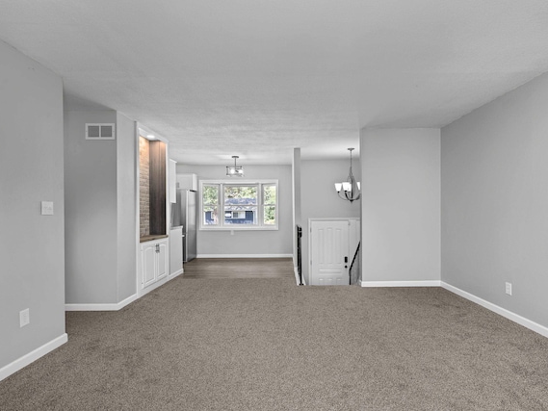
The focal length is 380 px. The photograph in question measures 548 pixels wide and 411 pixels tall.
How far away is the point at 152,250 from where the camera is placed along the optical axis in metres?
5.81

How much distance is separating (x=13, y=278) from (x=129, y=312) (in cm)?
185

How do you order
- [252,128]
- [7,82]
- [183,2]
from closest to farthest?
1. [183,2]
2. [7,82]
3. [252,128]

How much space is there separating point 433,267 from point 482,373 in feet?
10.8

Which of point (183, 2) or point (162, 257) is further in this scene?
point (162, 257)

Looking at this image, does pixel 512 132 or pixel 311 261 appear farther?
pixel 311 261

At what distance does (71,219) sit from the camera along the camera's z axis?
15.6ft

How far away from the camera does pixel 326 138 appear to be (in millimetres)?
6674

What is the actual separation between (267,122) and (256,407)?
394cm

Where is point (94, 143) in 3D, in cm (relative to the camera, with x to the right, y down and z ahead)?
(-218, -75, 475)

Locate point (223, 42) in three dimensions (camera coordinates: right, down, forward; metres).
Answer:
(-0.37, -1.21, 2.86)

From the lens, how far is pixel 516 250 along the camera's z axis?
12.9 feet

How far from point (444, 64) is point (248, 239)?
7.75 meters

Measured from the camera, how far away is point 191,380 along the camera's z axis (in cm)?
270

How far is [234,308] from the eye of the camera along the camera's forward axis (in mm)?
4776

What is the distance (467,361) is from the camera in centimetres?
293

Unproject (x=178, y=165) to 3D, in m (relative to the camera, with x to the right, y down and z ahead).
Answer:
(-2.57, -1.10, 10.49)

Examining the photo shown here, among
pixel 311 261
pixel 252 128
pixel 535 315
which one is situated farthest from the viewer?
pixel 311 261

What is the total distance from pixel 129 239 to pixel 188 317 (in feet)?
4.59

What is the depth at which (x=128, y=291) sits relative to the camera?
507cm

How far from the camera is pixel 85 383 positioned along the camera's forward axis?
2.68 meters

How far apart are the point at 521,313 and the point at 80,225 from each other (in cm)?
503

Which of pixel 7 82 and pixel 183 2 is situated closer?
pixel 183 2
